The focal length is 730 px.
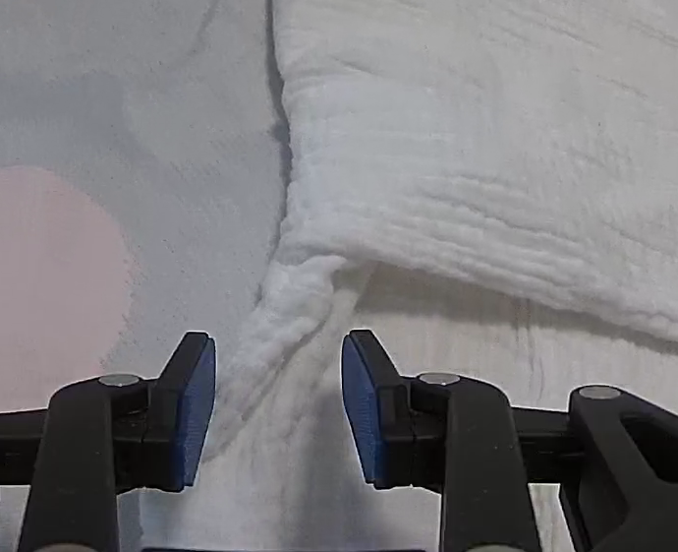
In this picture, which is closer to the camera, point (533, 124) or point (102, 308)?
point (102, 308)

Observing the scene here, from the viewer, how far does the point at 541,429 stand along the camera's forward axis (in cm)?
10.3

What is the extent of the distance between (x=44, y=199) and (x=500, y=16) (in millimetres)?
174

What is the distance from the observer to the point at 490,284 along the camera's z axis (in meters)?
0.194

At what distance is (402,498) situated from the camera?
0.171 metres

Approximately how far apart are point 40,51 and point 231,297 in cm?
10.8

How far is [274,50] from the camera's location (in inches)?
9.50

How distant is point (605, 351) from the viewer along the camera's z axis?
20.5 centimetres

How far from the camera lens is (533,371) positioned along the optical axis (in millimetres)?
196

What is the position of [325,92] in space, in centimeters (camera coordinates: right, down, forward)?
(-0.4, -5.5, 21.4)

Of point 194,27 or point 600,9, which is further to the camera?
point 600,9

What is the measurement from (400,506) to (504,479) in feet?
0.307

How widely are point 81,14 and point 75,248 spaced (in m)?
0.096

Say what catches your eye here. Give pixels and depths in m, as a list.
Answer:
- white crinkled garment (574, 108): 0.248 m
- cloth (279, 335): 0.176 m

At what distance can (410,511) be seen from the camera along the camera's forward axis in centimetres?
16.9

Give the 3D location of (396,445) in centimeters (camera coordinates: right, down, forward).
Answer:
(0.9, 2.5, 10.7)

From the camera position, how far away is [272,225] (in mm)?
206

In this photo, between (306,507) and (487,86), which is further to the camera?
(487,86)
